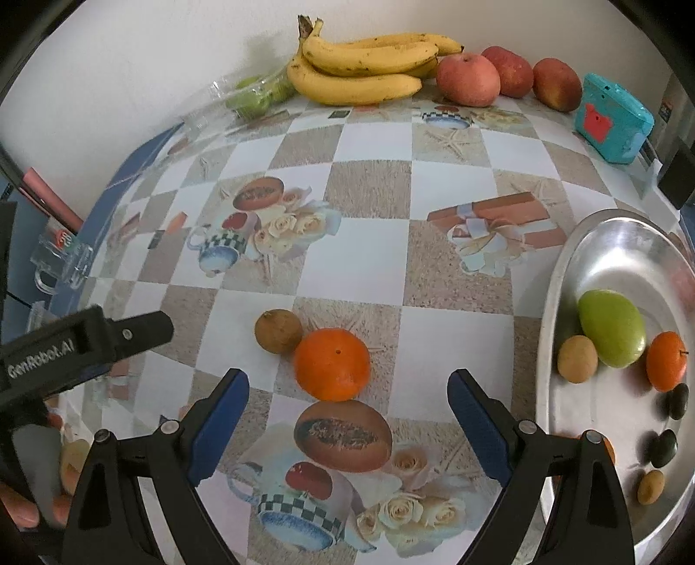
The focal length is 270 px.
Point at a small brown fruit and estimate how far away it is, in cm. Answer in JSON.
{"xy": [278, 331], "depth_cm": 13.6}
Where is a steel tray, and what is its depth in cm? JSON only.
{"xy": [560, 278], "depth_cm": 10.1}
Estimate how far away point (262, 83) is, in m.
0.240
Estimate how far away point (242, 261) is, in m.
0.189
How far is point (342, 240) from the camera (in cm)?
17.4
